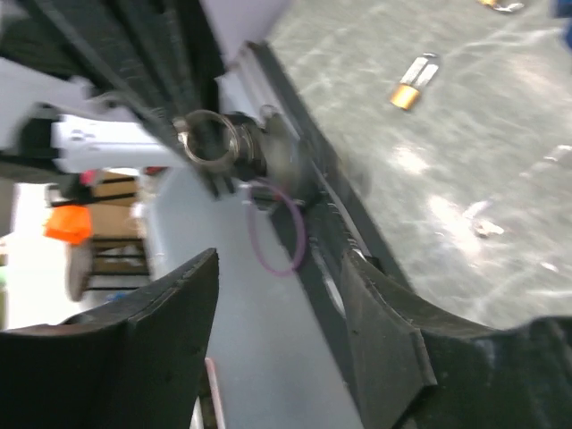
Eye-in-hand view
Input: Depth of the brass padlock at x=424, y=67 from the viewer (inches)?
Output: 17.4
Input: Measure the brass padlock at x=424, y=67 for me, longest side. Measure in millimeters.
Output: 77
